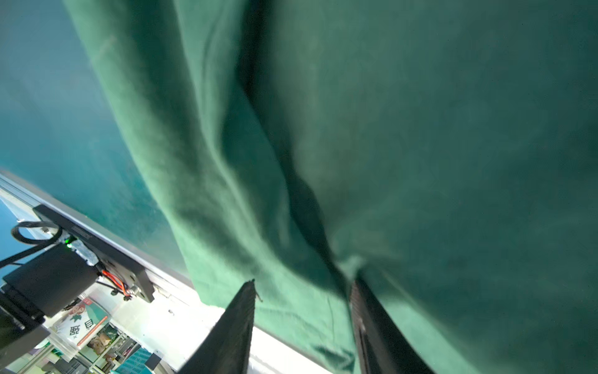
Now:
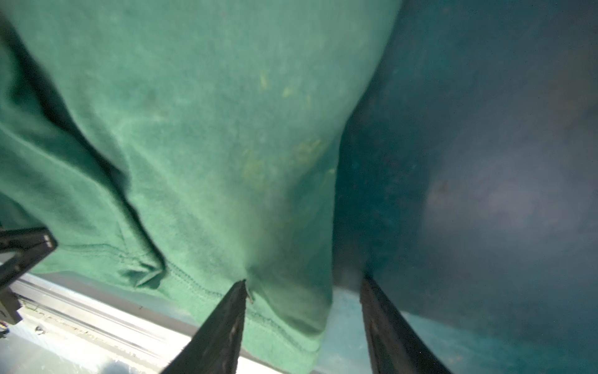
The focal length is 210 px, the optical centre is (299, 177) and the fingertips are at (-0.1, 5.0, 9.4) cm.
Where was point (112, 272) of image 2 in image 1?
[303, 342]
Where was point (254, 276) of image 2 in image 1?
out of view
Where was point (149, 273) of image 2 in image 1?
[348, 360]
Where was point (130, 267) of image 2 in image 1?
[328, 346]
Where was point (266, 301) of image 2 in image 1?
out of view
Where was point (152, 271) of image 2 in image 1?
[350, 358]
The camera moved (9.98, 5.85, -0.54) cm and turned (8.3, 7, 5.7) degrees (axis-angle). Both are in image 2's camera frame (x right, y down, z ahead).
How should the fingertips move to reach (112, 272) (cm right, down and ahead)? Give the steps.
In image 1: (303, 342)
Lens distortion: small
Corrected for the turn = (303, 342) rotated by (-8.3, -7, -5.7) degrees = (296, 398)
Parallax in x = 296 - 112 = 184 px
Pixels from centre = 296 - 299 = -3 px
Depth = (focal length × move right - pixels from centre × move ahead) / parallax = (210 × 9.98 - (-3) × (-0.54)) / 184 = (2095.8 - 1.62) / 184 = 2094.18 / 184 = 11.4 cm
Right of the camera ≈ -10.2 cm
Down from the camera ≈ 4.9 cm
Offset = (right, down, depth) - fingertips = (-10.2, 4.9, 11.4) - (-0.1, 5.0, 9.4) = (-10.1, -0.1, 2.0) cm
Between the fingers? no
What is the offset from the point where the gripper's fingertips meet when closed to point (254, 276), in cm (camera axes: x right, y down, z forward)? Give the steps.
In image 1: out of view, so can't triangulate
Depth by eye ≈ 9.1 cm
Right of the camera ≈ -1.9 cm
Down from the camera ≈ 4.0 cm
Offset = (right, down, depth) - fingertips = (-1.9, 4.0, 9.1) - (-0.1, 5.0, 9.4) = (-1.8, -1.0, -0.3) cm
Between the fingers? maybe
